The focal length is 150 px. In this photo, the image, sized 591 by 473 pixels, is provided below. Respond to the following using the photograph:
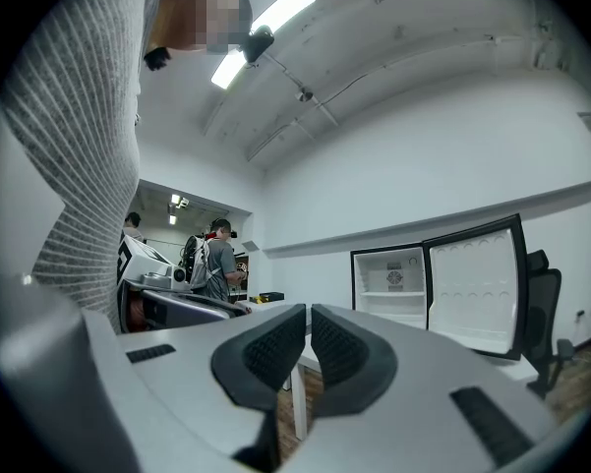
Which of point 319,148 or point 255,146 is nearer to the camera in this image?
point 319,148

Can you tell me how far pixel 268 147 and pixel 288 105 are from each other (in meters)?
0.822

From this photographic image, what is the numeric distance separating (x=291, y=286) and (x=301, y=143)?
2375 millimetres

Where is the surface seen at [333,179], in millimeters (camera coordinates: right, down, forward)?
(471, -708, 1731)

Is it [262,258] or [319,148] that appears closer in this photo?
[319,148]

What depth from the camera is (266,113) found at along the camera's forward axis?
1948 mm

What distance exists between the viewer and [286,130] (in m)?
2.075

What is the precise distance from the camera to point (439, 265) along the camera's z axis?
0.461 meters

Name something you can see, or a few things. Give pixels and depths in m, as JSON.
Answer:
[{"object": "fridge", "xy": [392, 280], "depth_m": 0.826}]

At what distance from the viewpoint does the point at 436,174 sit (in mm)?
929

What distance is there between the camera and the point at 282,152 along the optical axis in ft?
8.521

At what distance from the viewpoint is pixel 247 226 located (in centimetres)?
274.0

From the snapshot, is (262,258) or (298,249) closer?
(298,249)

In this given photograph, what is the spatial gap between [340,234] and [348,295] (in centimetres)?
65.4

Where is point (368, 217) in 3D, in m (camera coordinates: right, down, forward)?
(0.717, -0.185, 1.362)

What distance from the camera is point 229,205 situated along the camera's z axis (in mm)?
2366

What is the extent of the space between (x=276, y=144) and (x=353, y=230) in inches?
80.96

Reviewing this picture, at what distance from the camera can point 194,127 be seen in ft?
6.602
